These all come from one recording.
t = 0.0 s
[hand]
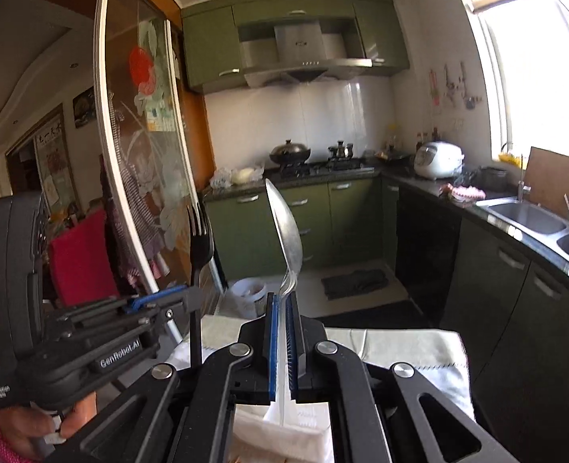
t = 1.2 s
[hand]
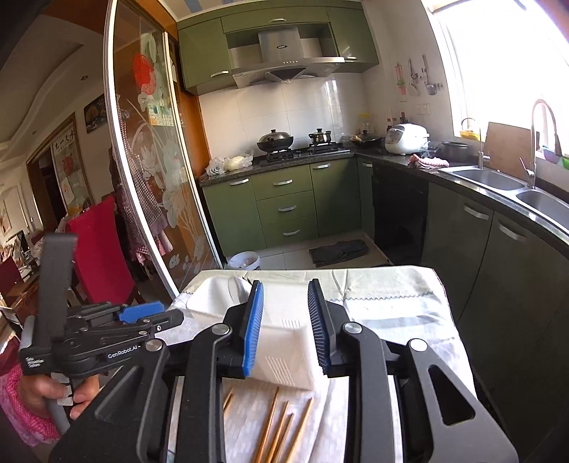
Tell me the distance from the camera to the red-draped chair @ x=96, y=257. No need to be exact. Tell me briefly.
76 centimetres or so.

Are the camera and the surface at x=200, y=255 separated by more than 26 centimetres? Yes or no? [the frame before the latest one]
No

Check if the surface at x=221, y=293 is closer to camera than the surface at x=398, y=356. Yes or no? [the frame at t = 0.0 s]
No

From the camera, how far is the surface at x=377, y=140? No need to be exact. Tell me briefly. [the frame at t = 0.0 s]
206 centimetres or so.

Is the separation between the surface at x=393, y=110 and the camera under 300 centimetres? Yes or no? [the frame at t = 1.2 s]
Yes

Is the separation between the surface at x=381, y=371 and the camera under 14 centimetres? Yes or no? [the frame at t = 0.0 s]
Yes

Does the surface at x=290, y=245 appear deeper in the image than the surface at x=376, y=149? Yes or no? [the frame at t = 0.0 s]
No

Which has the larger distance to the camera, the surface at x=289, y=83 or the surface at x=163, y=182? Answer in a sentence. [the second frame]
The surface at x=289, y=83 is the farther one.

